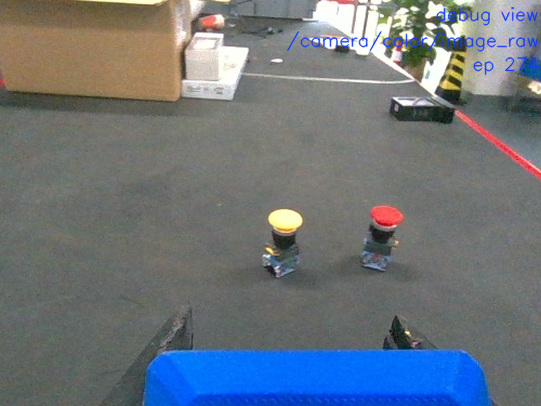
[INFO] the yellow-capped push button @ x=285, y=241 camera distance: 52 centimeters.
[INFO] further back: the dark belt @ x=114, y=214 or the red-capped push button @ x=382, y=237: The dark belt.
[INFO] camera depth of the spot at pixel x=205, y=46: 124 centimeters.
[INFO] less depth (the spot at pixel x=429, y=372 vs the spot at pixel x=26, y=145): The spot at pixel x=429, y=372.
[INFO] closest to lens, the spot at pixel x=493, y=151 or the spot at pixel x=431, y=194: The spot at pixel x=431, y=194.
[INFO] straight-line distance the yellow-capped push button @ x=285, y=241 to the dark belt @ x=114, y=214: 29 centimeters.
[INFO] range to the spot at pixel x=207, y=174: 80 centimeters.
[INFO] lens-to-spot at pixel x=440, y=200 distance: 78 centimeters.
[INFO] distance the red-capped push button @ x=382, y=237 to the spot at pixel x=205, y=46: 89 centimeters.
